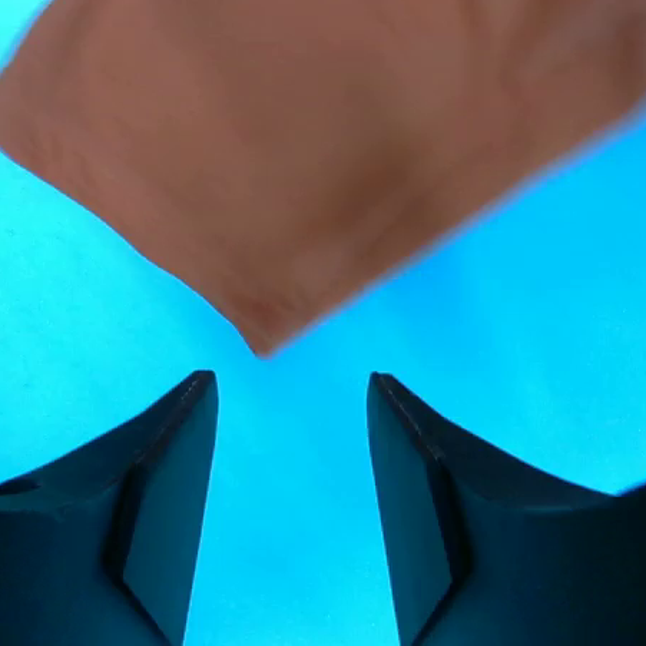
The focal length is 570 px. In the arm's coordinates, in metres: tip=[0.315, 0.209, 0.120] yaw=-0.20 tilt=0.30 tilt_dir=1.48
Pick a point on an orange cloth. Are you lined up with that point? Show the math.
Orange cloth: pixel (281, 123)
Going straight down, the gripper lands at: (301, 206)
Offset right in the picture ~ -0.008 m
Offset up in the picture ~ 0.036 m
Picture right, in the arm's axes = (cos(yaw), sin(yaw)) = (cos(-0.20), sin(-0.20)) = (0.980, -0.199)
Picture up, in the arm's axes = (-sin(yaw), cos(yaw)) = (0.199, 0.980)
Move = offset right * picture right + offset up * picture up = -0.008 * (0.980, -0.199) + 0.036 * (0.199, 0.980) = (-0.001, 0.037) m
New position = tip + move = (0.315, 0.209) + (-0.001, 0.037) = (0.314, 0.246) m
Length of the move = sqrt((-0.001)**2 + 0.037**2) = 0.037 m
Lined up (within 0.02 m)? 0.037 >= 0.02, so no
